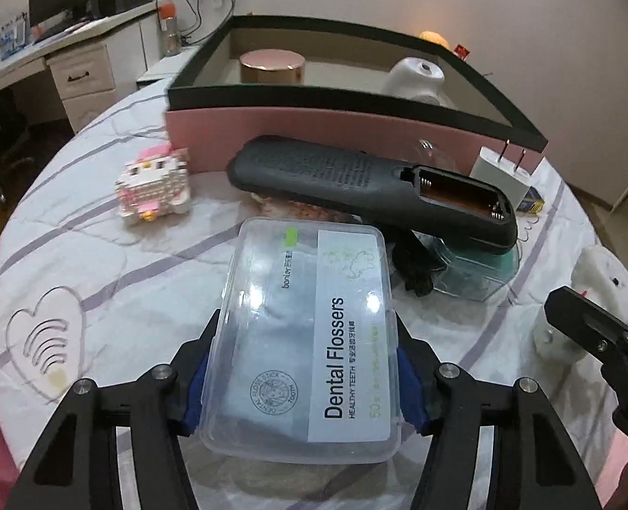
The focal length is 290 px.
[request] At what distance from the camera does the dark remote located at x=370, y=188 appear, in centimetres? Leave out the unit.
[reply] 12
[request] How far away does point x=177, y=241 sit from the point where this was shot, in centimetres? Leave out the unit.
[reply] 14
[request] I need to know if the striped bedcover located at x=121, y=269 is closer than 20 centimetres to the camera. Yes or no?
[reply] yes
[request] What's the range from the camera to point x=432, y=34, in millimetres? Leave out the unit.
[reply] 842
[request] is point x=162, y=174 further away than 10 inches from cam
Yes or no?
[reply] no
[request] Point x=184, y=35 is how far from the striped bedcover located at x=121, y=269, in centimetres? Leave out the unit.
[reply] 141
